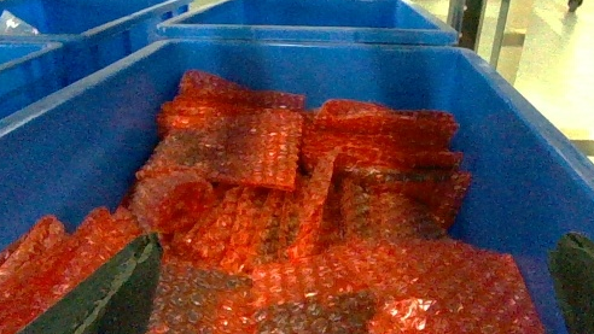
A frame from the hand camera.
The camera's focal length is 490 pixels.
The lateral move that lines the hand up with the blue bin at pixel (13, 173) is 0.19 m left.
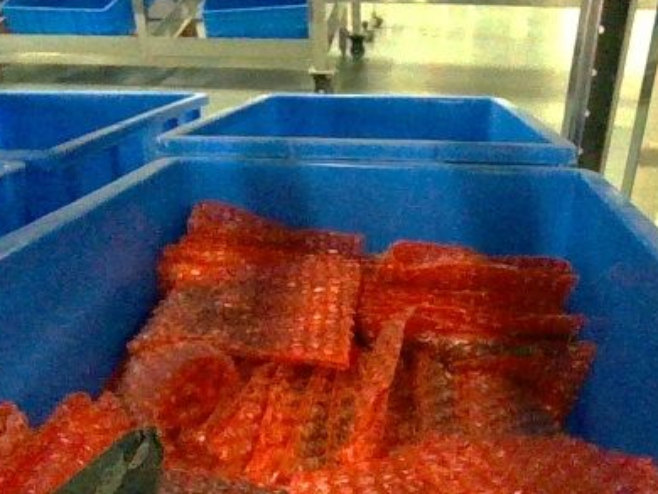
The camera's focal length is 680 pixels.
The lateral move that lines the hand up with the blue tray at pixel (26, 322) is 0.18 m left.
